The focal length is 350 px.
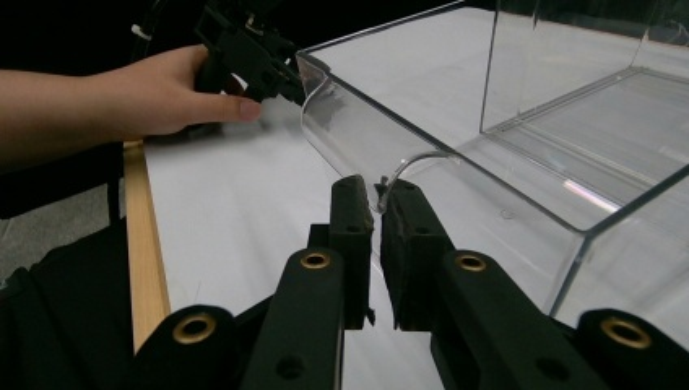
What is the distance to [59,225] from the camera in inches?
43.38

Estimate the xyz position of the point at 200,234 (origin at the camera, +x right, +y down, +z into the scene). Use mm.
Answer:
(-93, 26, 229)

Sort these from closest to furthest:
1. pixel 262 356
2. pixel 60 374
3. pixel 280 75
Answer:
pixel 262 356 < pixel 60 374 < pixel 280 75

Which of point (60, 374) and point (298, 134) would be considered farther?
point (298, 134)

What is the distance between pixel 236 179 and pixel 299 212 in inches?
2.74

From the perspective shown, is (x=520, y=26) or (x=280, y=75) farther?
(x=280, y=75)

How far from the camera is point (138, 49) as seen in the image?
327 mm

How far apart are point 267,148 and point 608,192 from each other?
0.25m

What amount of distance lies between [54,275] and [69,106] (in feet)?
0.43

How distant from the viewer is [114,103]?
11.03 inches

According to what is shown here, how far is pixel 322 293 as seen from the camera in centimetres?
6.3

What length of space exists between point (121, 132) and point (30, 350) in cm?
16.9

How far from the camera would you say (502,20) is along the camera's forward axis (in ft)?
0.70

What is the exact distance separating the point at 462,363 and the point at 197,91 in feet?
1.03

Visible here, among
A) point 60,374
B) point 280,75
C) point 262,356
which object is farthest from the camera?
point 280,75

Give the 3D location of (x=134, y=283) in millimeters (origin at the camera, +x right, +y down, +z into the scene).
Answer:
(-123, 52, 206)

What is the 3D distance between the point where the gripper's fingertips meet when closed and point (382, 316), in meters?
0.08

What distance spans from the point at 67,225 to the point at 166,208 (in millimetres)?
1123

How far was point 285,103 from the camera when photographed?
36.3 cm

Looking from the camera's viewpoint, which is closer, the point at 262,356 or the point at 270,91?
the point at 262,356

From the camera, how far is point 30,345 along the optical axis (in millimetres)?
216

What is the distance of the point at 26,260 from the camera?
1000 mm

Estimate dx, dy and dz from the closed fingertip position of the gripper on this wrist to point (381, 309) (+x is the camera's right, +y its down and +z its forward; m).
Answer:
(0.009, 0.050, 0.060)

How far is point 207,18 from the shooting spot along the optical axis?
26.9 centimetres

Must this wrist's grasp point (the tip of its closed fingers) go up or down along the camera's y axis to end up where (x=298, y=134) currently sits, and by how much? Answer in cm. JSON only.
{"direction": "up", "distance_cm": 6.0}

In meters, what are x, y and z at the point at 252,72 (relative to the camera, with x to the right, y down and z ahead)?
(-0.071, -0.095, 0.273)

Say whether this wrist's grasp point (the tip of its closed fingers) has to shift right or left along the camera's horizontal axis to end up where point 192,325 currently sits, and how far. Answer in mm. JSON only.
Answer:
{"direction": "left", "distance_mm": 35}
